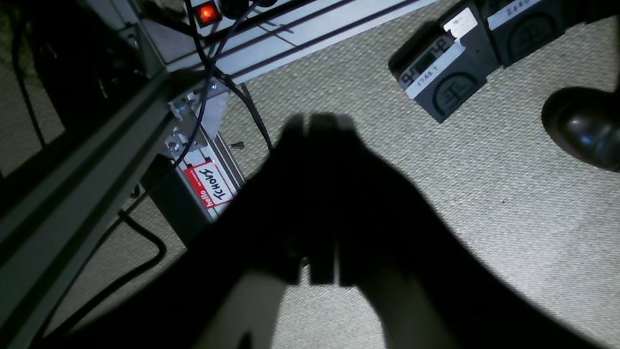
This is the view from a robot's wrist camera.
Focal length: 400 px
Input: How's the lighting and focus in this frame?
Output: Dim, with the dark centre blurry
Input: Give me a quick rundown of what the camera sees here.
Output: A large, blurry dark shape fills the middle of the view over a grey, carpet-like surface. Metal framing, black cables and a red light are on the left, with a red and white sticker on the frame. Dark blocks with white labels sit at the upper right, near a glossy black rounded object at the right edge.
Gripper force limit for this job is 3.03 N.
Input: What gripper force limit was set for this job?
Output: 3.03 N
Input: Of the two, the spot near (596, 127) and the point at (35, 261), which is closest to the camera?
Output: The point at (35, 261)
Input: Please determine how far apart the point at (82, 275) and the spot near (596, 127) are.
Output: 815 mm
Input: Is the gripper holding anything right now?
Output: Nothing clearly visible in its grip
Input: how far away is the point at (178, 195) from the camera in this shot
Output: 532 mm
